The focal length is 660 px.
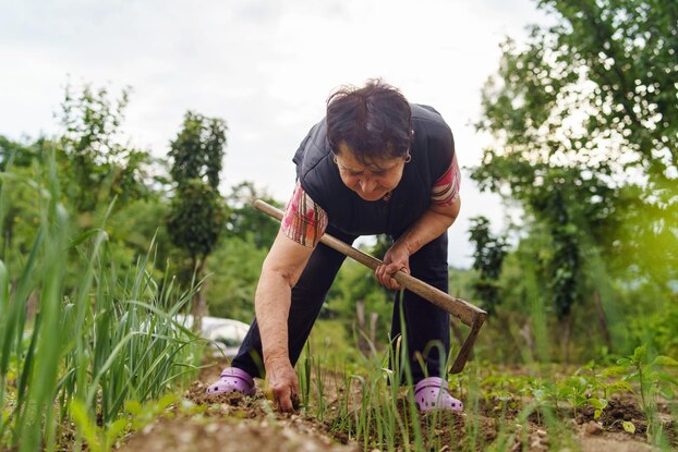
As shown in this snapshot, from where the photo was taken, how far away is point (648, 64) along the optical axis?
806 centimetres

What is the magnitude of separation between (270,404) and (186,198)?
27.2 feet

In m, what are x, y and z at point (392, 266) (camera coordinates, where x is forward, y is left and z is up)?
(2.60, -0.21, -0.16)

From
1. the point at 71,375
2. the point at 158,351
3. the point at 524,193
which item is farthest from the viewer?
the point at 524,193

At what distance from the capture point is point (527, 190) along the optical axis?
11.1 m

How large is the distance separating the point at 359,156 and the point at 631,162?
25.1 feet

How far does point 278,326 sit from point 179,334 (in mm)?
440

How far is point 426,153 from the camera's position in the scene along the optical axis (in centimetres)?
245

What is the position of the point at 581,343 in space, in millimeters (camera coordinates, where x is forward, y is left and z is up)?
(13016, -4800, -2330)

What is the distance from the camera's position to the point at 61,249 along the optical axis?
3.55ft

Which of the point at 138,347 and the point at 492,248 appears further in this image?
the point at 492,248

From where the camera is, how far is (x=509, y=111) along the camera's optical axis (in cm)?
1118

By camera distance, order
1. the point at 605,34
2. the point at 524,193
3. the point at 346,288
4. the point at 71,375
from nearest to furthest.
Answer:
the point at 71,375 → the point at 605,34 → the point at 524,193 → the point at 346,288

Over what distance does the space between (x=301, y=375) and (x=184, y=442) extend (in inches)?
51.0

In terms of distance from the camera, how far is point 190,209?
32.5 feet

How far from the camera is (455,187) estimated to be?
8.69 feet

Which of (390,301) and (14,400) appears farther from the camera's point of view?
(390,301)

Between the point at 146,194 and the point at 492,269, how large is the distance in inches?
214

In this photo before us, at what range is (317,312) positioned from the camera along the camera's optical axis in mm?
2963

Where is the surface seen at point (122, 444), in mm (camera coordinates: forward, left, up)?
(1644, 541, -548)

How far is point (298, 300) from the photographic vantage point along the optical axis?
2.86 meters

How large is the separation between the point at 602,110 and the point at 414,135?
7.62 m

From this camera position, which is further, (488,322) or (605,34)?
(488,322)
